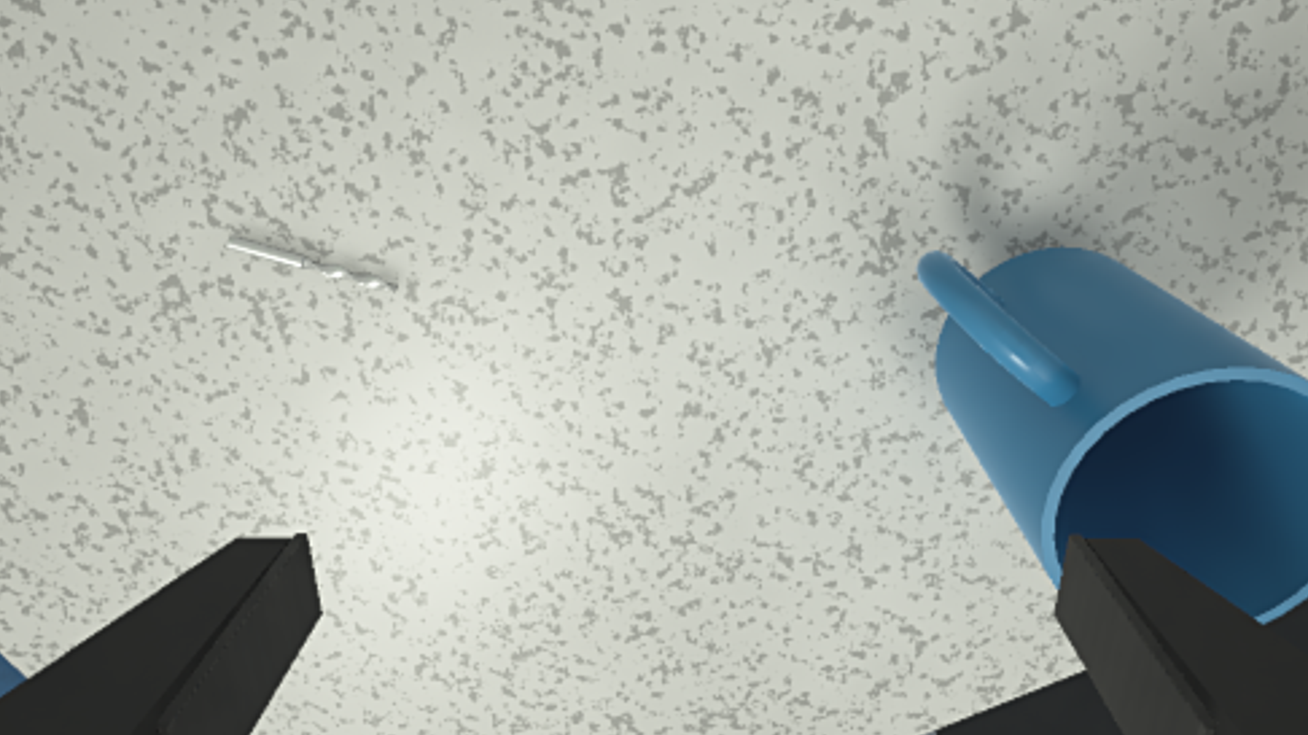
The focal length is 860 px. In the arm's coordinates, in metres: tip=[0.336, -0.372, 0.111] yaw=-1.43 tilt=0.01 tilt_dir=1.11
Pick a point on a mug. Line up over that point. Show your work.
Mug: pixel (1169, 464)
Where the gripper would land: (695, 249)
Gap right in the picture ≈ 0.145 m
Gap up in the picture ≈ -0.057 m
Picture right, in the arm's axes = (cos(yaw), sin(yaw)) = (cos(-1.43), sin(-1.43)) = (0.140, -0.990)
Picture up, in the arm's axes = (-sin(yaw), cos(yaw)) = (0.990, 0.140)
Move = gap right × picture right + gap up × picture up = 0.145 × (0.140, -0.990) + (-0.057) × (0.990, 0.140) = (-0.036, -0.152) m
New position = tip + move = (0.336, -0.372) + (-0.036, -0.152) = (0.300, -0.524) m
Distance to move = √((-0.036)² + (-0.152)²) = 0.156 m
Lined up before moving (within 0.02 m)? 0.156 ≥ 0.02, so no
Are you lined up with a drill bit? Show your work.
Drill bit: pixel (305, 262)
Where the gripper would land: (695, 249)
Gap right in the picture ≈ -0.126 m
Gap up in the picture ≈ -0.004 m
Picture right, in the arm's axes = (cos(yaw), sin(yaw)) = (cos(-1.43), sin(-1.43)) = (0.140, -0.990)
Picture up, in the arm's axes = (-sin(yaw), cos(yaw)) = (0.990, 0.140)
Move = gap right × picture right + gap up × picture up = -0.126 × (0.140, -0.990) + (-0.004) × (0.990, 0.140) = (-0.022, 0.124) m
New position = tip + move = (0.336, -0.372) + (-0.022, 0.124) = (0.314, -0.248) m
Distance to move = √((-0.022)² + 0.124²) = 0.126 m
Lined up (within 0.02 m)? 0.126 ≥ 0.02, so no
